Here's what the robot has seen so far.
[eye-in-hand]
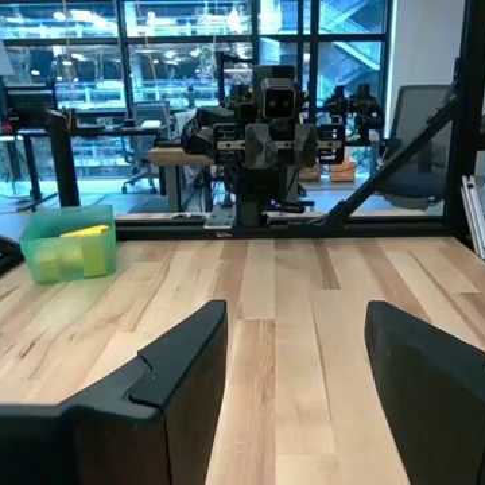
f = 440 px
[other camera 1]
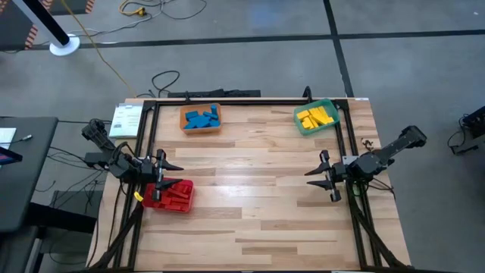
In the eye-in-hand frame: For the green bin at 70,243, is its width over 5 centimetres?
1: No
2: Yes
2: Yes
